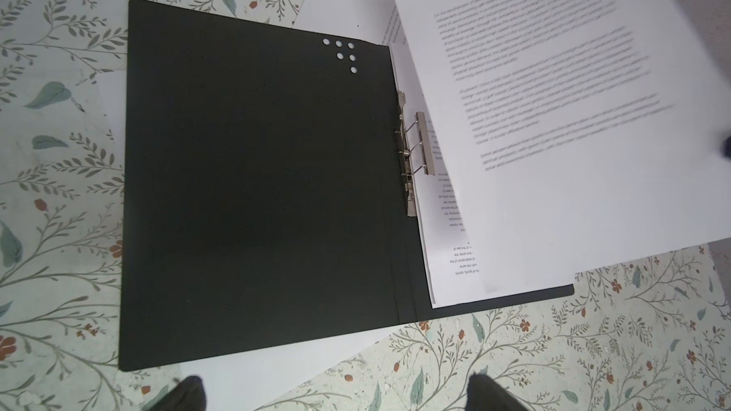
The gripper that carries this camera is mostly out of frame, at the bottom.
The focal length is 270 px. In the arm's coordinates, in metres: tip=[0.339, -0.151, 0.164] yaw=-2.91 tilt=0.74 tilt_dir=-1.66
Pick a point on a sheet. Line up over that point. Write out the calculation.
Sheet: at (584, 105)
Spot straight below the gripper: (288, 338)
Offset right in the picture ≈ 0.203 m
Offset up in the picture ≈ 0.163 m
Picture right, in the arm's axes = (cos(yaw), sin(yaw)) = (cos(-2.91), sin(-2.91)) = (-0.973, -0.230)
Picture up, in the arm's axes = (-sin(yaw), cos(yaw)) = (0.230, -0.973)
Move = offset right * picture right + offset up * picture up = 0.203 * (-0.973, -0.230) + 0.163 * (0.230, -0.973) = (-0.160, -0.205) m
Target = tip + move = (0.339, -0.151) + (-0.160, -0.205) = (0.179, -0.356) m
Length of the move = sqrt((-0.160)^2 + (-0.205)^2) = 0.260 m
Lined up before moving (within 0.02 m)? 0.260 >= 0.02, so no
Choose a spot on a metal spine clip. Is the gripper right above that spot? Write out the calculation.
Metal spine clip: at (428, 163)
Spot straight below the gripper: (288, 338)
Offset right in the picture ≈ 0.148 m
Offset up in the picture ≈ 0.170 m
Picture right, in the arm's axes = (cos(yaw), sin(yaw)) = (cos(-2.91), sin(-2.91)) = (-0.973, -0.230)
Picture up, in the arm's axes = (-sin(yaw), cos(yaw)) = (0.230, -0.973)
Move = offset right * picture right + offset up * picture up = 0.148 * (-0.973, -0.230) + 0.170 * (0.230, -0.973) = (-0.105, -0.199) m
Target = tip + move = (0.339, -0.151) + (-0.105, -0.199) = (0.234, -0.350) m
Length of the move = sqrt((-0.105)^2 + (-0.199)^2) = 0.225 m
Lined up (within 0.02 m)? 0.225 >= 0.02, so no
